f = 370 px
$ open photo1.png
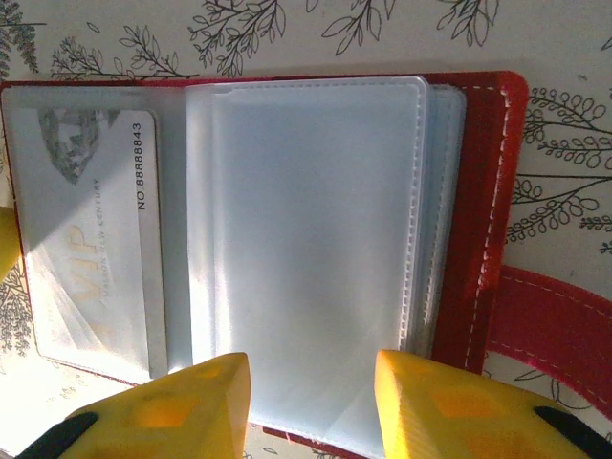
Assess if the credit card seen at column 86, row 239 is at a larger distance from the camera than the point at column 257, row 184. Yes.
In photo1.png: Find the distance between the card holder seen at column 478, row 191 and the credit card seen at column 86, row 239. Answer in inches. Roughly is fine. About 5 inches apart.
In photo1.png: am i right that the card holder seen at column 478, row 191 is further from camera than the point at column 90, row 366 No.
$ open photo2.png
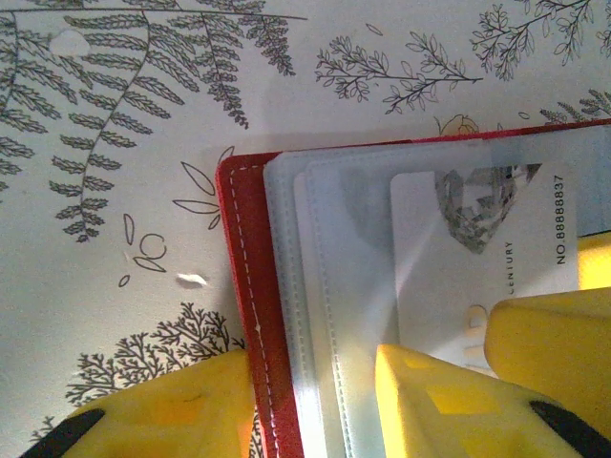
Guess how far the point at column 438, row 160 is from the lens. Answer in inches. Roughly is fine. Its depth is about 4 inches.
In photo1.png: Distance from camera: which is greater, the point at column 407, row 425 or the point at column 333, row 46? Looks like the point at column 333, row 46.
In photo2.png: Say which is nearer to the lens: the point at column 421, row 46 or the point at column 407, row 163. I'd say the point at column 407, row 163.
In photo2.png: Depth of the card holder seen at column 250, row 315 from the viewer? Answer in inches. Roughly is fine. Its depth is about 3 inches.
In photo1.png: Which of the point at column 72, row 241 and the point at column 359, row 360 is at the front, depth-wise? The point at column 359, row 360, I think.
